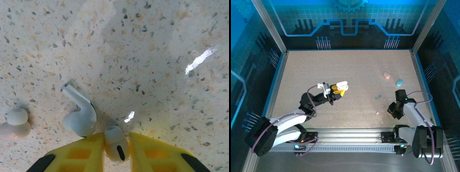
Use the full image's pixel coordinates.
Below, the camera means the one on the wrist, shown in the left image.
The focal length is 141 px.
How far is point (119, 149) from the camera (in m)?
0.084
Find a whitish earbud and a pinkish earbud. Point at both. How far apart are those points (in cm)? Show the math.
Whitish earbud: at (115, 146), depth: about 8.4 cm
Pinkish earbud: at (13, 124), depth: about 9.1 cm
Gap in the image plane: about 6.8 cm
Depth gap = 9.1 - 8.4 = 0.7 cm
Total distance = sqrt(gap in the image plane^2 + depth gap^2) = sqrt(6.8^2 + 0.7^2) = 6.8 cm
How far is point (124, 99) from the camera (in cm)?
8.1
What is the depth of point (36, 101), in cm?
9.4
